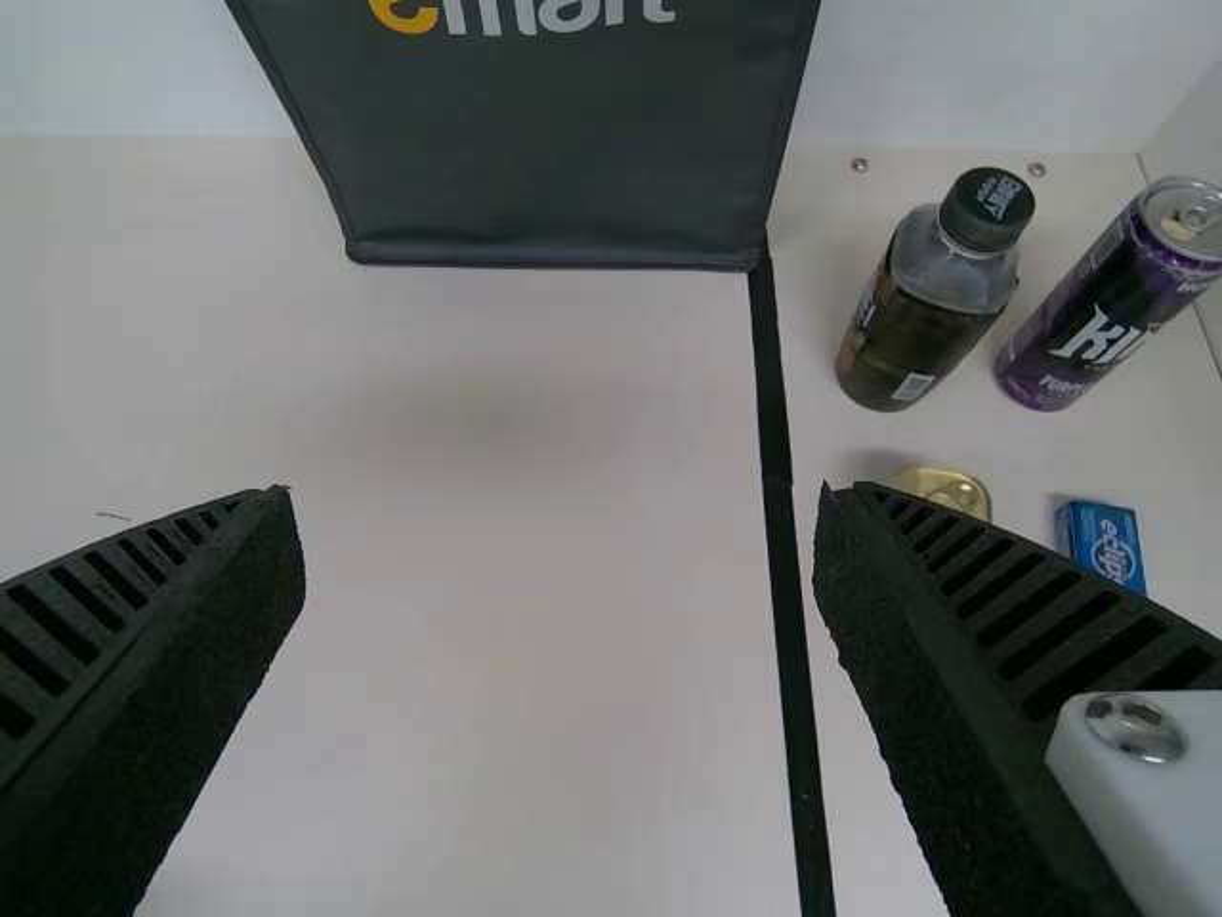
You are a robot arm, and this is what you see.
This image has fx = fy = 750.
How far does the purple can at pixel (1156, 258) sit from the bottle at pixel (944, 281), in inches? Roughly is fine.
Looks like 4 inches.

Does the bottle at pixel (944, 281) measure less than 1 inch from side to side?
Nope

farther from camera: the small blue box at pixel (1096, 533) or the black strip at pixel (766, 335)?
the black strip

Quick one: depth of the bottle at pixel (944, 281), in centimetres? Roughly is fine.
The bottle at pixel (944, 281) sits about 39 centimetres away.

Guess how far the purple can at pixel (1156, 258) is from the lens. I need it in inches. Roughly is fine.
Roughly 14 inches from the viewpoint.

